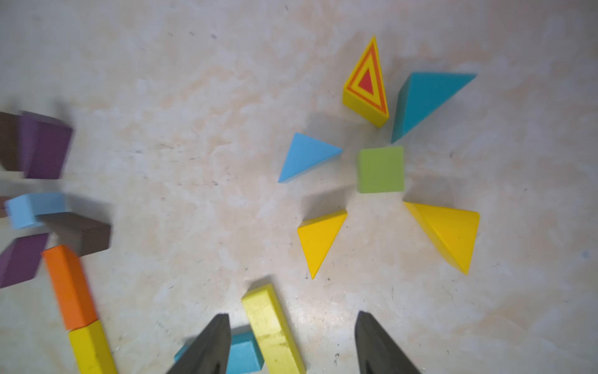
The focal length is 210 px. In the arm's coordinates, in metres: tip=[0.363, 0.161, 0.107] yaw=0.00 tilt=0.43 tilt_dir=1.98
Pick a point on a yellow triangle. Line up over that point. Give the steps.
Yellow triangle: pixel (320, 240)
Where the gripper would land: (312, 261)
Offset right in the image ~ 0.006 m
Offset up in the image ~ 0.016 m
Image right, in the arm's axes = (cos(yaw), sin(yaw)) = (cos(0.00), sin(0.00)) = (1.000, 0.000)
Image up, in the arm's axes = (-sin(yaw), cos(yaw)) = (0.000, 1.000)
Move = offset right * image right + offset up * image up = 0.006 * (1.000, 0.000) + 0.016 * (0.000, 1.000) = (0.006, 0.016) m
Goal = tip + move = (0.363, 0.161) + (0.006, 0.016) = (0.369, 0.177) m
Length of the move = sqrt(0.006**2 + 0.016**2) = 0.017 m
Lined up before moving (within 0.02 m)? 0.017 < 0.02, so yes
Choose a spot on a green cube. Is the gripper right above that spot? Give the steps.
Green cube: pixel (380, 169)
Where the gripper would land: (312, 261)
Offset right in the image ~ 0.048 m
Offset up in the image ~ 0.066 m
Image right, in the arm's axes = (cos(yaw), sin(yaw)) = (cos(0.00), sin(0.00)) = (1.000, 0.000)
Image up, in the arm's axes = (-sin(yaw), cos(yaw)) = (0.000, 1.000)
Move = offset right * image right + offset up * image up = 0.048 * (1.000, 0.000) + 0.066 * (0.000, 1.000) = (0.048, 0.066) m
Goal = tip + move = (0.363, 0.161) + (0.048, 0.066) = (0.411, 0.227) m
Length of the move = sqrt(0.048**2 + 0.066**2) = 0.082 m
Lined up (within 0.02 m)? 0.082 >= 0.02, so no
